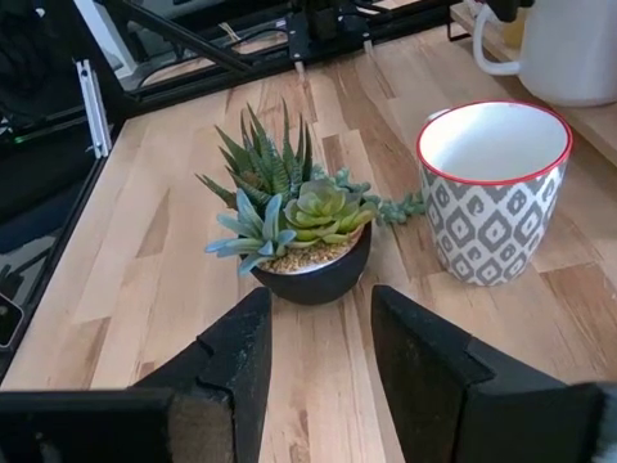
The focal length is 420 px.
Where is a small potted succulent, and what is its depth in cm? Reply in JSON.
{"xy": [301, 224], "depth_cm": 28.2}
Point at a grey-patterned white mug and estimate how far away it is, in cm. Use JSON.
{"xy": [492, 147], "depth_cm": 28.2}
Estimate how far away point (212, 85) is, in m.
0.675
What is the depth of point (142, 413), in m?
0.035
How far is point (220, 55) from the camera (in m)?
0.650
